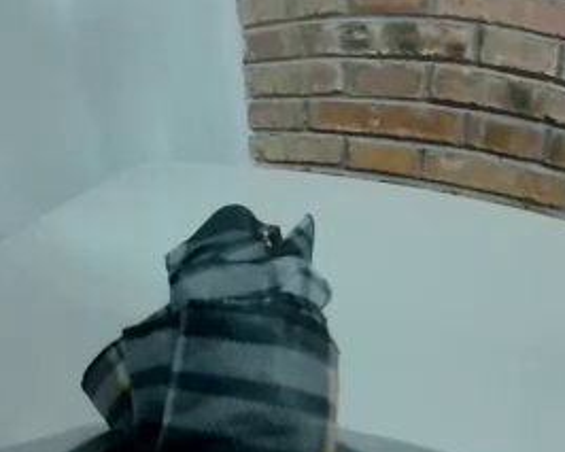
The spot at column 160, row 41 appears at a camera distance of 38.3cm.
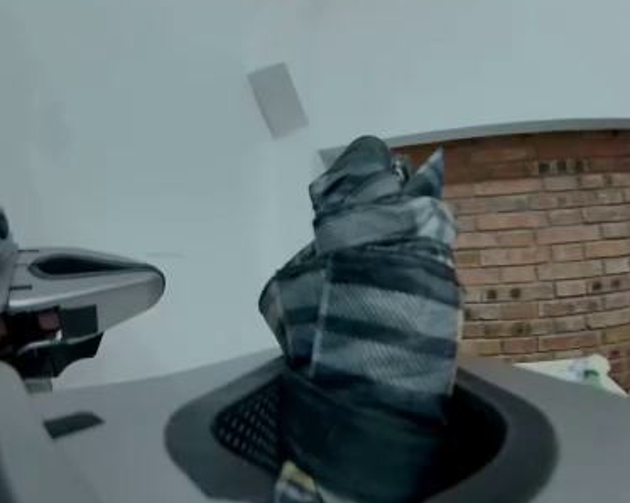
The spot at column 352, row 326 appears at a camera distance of 7.4cm.
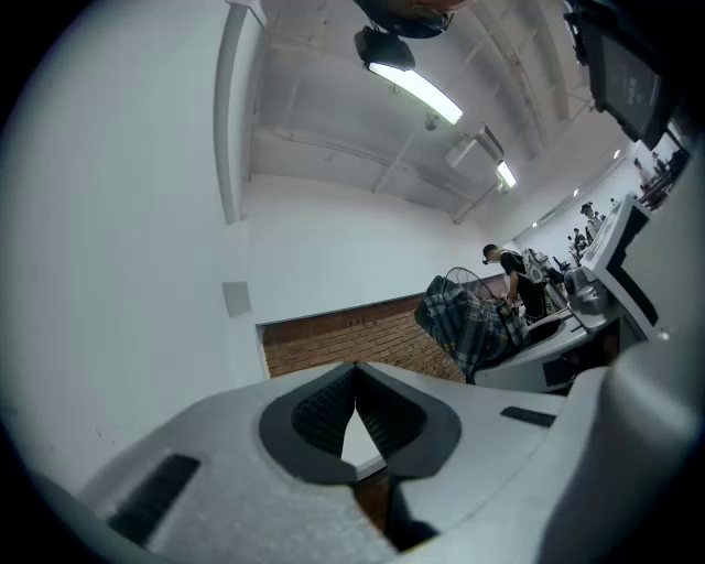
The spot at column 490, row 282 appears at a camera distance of 323.3cm.
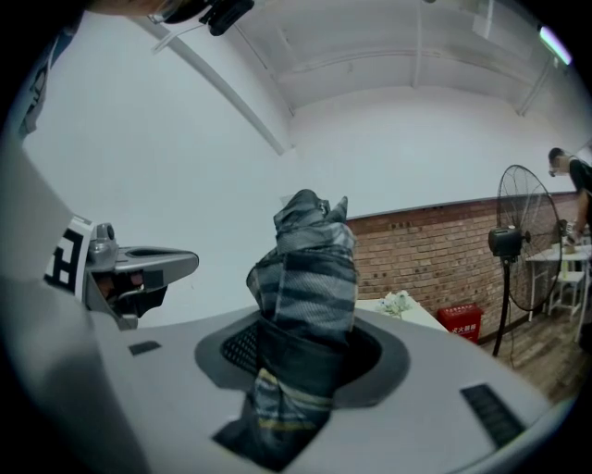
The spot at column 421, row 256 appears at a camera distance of 96.0cm.
